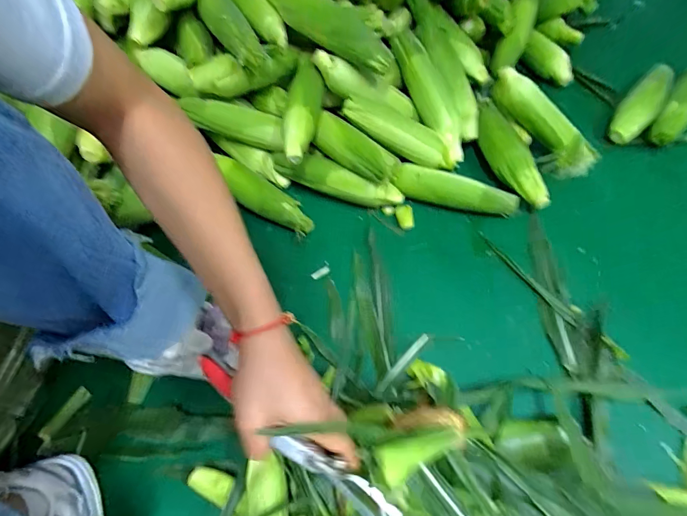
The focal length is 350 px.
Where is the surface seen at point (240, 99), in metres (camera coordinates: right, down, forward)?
(-0.175, -0.270, 0.599)

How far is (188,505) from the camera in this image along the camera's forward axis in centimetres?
42.8

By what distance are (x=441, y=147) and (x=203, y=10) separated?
17.65 inches

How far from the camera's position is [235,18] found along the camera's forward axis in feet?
1.78

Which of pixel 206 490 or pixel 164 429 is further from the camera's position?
pixel 164 429

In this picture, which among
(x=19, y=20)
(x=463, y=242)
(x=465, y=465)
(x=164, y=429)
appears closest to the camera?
(x=19, y=20)

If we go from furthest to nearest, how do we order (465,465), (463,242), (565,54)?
(565,54) > (463,242) > (465,465)

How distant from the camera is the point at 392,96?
0.57 m

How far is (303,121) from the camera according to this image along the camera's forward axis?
573 mm

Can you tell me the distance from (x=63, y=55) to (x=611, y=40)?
1141mm

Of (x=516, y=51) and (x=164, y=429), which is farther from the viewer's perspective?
(x=516, y=51)

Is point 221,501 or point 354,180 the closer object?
point 221,501

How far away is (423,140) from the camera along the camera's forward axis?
22.26 inches

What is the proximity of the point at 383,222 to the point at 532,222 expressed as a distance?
0.24 meters

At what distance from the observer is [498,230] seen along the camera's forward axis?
569mm

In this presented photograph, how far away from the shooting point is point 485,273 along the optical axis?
0.55 meters

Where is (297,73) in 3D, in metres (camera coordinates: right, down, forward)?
(-0.078, -0.315, 0.602)

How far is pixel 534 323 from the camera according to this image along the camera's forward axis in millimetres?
507

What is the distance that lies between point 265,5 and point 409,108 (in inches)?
11.45

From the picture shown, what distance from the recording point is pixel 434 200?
58.6cm

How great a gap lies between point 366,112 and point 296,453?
49.3 centimetres

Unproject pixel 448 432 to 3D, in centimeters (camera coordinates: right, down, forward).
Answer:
(9.3, 15.5, 31.2)

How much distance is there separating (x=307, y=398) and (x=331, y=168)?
406mm
